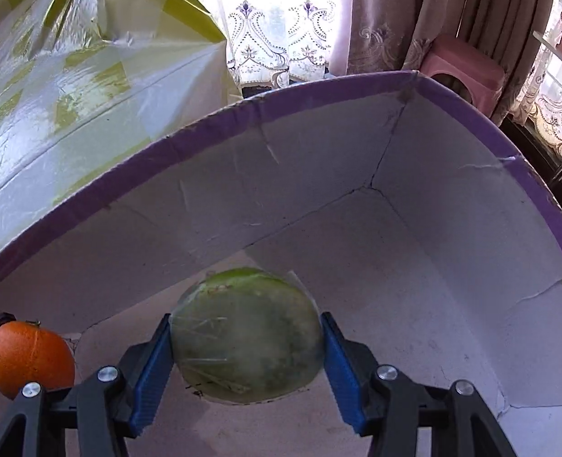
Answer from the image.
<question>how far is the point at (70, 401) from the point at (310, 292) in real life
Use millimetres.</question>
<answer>162 mm</answer>
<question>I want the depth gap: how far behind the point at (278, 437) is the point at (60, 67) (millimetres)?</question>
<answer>31 mm</answer>
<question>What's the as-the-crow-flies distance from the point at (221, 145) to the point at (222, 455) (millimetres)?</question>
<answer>187 mm</answer>
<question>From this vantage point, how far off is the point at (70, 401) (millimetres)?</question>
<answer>53 mm</answer>
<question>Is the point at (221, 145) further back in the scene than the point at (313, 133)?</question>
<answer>no</answer>
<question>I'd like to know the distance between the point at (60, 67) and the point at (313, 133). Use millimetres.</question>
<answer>255 mm</answer>
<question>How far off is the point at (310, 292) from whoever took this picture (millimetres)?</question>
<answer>192 mm</answer>
